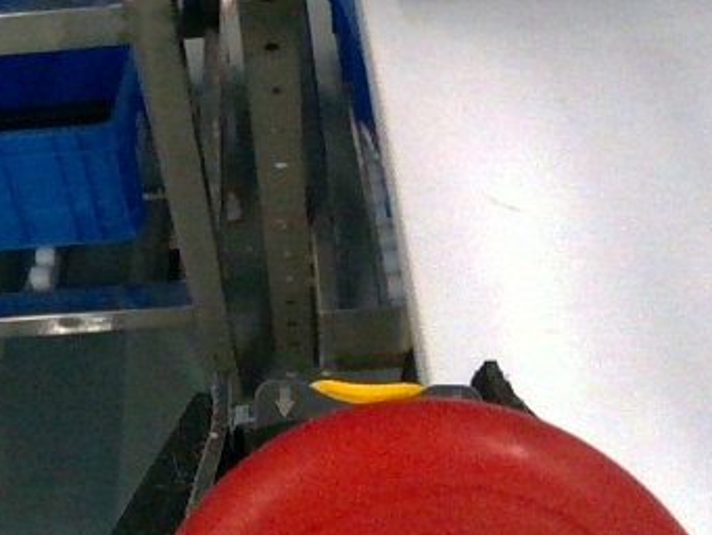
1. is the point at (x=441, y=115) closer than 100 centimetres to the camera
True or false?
True.
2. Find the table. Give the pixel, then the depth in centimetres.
(x=671, y=176), 43.3 centimetres
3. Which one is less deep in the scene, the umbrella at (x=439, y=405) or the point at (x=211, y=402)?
Not in frame.
